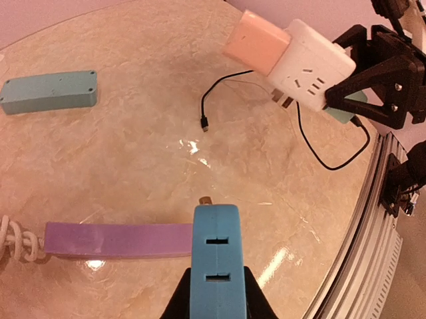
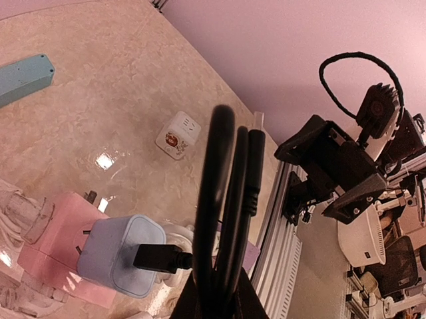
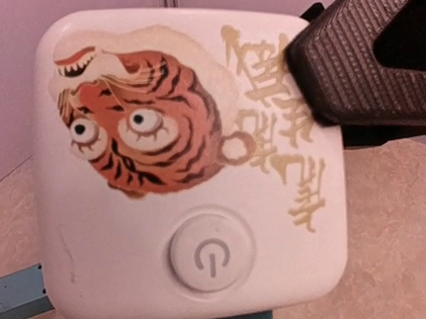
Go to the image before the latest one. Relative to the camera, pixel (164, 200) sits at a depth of 38 centimetres.
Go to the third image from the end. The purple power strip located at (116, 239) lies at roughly 20 centimetres from the camera.
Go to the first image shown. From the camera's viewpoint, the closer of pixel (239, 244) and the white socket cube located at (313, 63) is pixel (239, 244).
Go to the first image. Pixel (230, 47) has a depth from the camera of 17 centimetres.
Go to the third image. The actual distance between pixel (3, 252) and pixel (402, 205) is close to 58 centimetres.
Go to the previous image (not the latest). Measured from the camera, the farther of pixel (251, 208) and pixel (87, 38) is pixel (87, 38).
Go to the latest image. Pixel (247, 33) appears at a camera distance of 6 centimetres.
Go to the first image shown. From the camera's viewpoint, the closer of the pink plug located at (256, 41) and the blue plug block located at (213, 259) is the blue plug block.
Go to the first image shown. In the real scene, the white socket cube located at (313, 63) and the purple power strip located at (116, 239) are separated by 23 centimetres, point to point.
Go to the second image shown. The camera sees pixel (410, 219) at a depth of 301 centimetres.
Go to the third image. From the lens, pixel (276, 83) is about 6 centimetres away.
